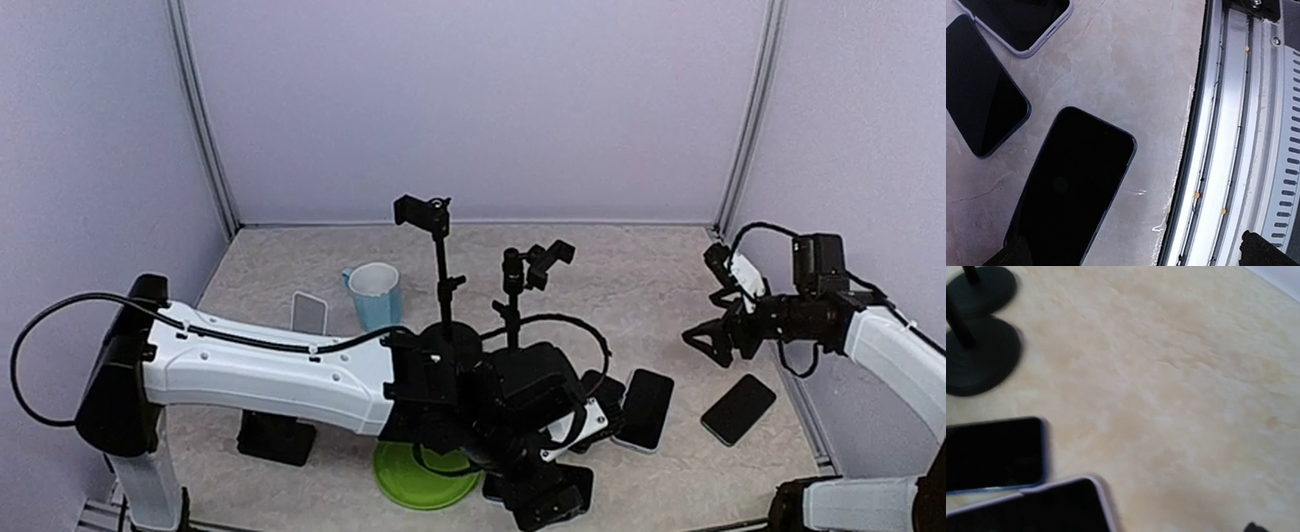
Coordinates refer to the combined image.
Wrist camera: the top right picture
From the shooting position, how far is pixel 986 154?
199 millimetres

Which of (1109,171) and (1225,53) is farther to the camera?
(1225,53)

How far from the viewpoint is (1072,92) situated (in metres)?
0.212

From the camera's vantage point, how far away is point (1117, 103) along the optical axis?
21.2 centimetres

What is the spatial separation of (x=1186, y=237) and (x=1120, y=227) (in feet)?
0.195

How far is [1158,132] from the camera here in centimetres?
21.1

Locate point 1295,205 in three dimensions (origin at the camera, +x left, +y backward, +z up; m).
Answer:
(-0.175, -0.205, -0.075)

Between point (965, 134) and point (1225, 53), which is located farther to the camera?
point (1225, 53)

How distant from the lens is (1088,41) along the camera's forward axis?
0.218 metres

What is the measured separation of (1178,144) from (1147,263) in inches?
4.29

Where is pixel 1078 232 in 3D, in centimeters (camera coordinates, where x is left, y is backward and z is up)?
(3.7, -19.4, -8.2)

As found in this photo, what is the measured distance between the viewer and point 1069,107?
0.202 metres

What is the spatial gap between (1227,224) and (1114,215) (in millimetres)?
103

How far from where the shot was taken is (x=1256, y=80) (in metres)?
0.216

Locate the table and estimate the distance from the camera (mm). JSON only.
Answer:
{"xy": [1139, 44], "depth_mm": 218}

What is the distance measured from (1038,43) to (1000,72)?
4.3cm

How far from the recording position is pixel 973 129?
200 mm
